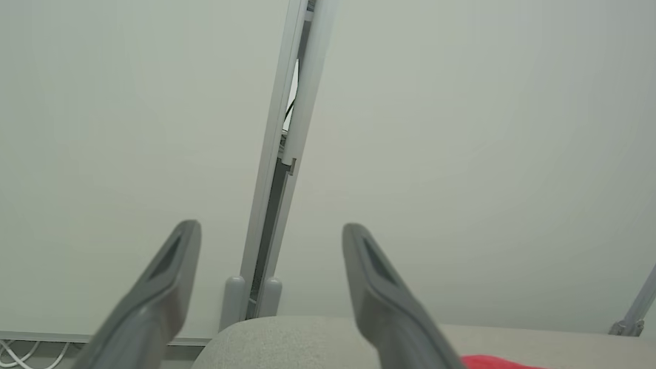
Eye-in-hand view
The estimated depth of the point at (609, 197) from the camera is 96 centimetres.
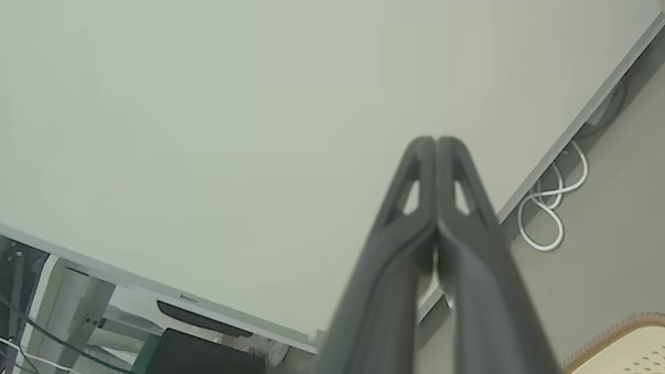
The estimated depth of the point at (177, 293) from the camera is 104 centimetres.
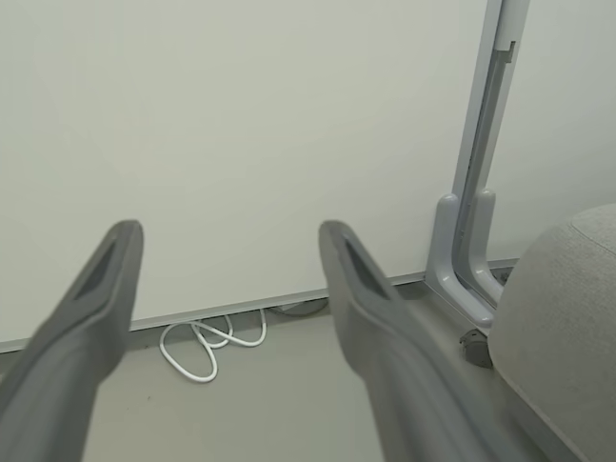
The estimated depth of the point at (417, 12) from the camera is 69 centimetres.
